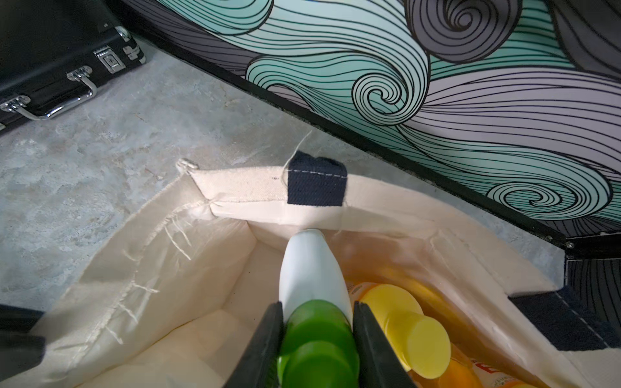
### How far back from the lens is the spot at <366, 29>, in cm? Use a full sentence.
The camera is separated from the spot at <366, 29> by 30.2 centimeters.

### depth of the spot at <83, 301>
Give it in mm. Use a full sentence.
From where the picture was taken, the spot at <83, 301> is about 115 millimeters away.

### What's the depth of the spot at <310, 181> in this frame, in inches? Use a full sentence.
The spot at <310, 181> appears at a camera distance of 5.5 inches.

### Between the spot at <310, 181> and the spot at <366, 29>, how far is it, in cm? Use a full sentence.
The estimated distance from the spot at <310, 181> to the spot at <366, 29> is 27.1 centimeters.

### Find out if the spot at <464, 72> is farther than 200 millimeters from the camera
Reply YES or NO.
YES.

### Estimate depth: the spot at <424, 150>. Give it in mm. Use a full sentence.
The range from the camera to the spot at <424, 150> is 425 millimeters.

